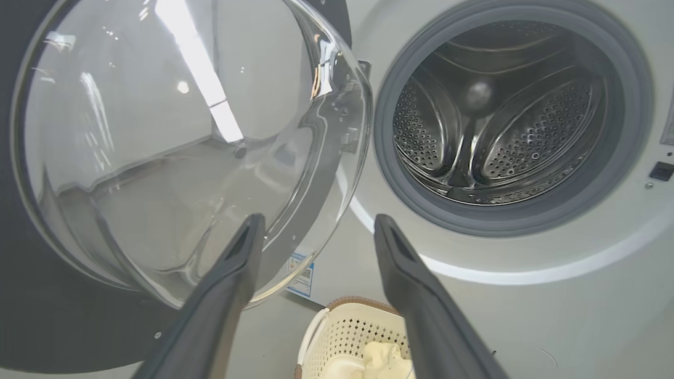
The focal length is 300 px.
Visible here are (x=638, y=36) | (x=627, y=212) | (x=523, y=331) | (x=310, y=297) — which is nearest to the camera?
(x=638, y=36)

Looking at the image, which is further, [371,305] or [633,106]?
[371,305]

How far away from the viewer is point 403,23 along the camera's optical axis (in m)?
0.39

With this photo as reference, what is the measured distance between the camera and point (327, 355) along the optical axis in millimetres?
560

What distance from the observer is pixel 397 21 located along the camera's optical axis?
39.3 centimetres

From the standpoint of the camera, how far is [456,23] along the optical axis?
36.8 cm

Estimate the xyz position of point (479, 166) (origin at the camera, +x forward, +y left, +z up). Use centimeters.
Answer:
(79.0, -36.1, 6.0)

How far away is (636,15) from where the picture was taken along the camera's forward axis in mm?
313

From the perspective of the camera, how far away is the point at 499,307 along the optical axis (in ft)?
1.69

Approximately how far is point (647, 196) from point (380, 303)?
40.5 centimetres

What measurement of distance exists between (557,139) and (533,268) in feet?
1.23

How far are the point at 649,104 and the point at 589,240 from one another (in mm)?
192

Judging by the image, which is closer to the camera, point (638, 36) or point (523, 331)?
point (638, 36)

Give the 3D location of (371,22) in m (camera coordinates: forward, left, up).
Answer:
(0.400, -0.046, 0.225)

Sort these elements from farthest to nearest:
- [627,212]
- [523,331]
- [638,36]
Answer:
[523,331]
[627,212]
[638,36]

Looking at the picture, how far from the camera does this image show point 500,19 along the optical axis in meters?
0.35

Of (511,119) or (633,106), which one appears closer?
(633,106)

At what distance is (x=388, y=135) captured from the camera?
47.1 centimetres

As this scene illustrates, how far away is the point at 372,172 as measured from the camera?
0.51m

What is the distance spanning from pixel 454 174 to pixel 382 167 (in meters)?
0.40

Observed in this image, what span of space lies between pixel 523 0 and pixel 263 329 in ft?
2.26

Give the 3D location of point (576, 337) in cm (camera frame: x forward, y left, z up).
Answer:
(49.0, -37.8, -23.3)

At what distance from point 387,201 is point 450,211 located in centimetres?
10.2
